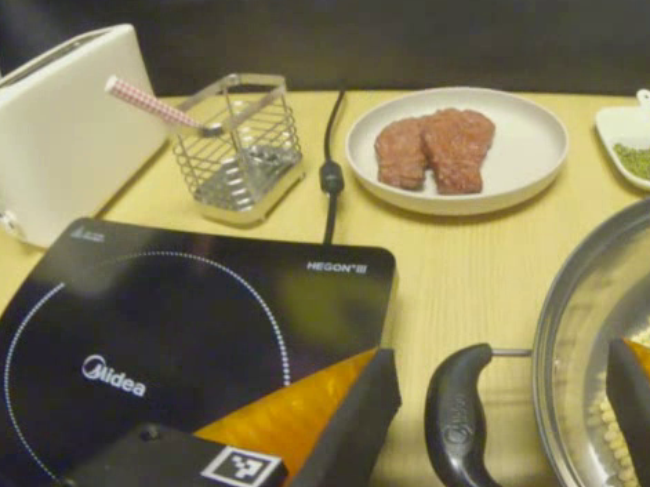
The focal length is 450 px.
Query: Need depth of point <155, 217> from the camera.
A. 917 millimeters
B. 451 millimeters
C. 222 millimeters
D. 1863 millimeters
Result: B.
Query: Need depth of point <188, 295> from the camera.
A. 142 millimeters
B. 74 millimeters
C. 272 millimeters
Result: C.
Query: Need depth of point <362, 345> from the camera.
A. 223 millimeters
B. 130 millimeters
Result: A.
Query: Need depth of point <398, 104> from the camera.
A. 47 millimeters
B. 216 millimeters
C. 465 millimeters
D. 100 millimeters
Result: C.
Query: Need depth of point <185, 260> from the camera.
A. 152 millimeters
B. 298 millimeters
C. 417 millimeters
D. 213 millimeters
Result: B.
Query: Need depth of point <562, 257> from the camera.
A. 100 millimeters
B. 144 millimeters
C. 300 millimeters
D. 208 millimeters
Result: C.
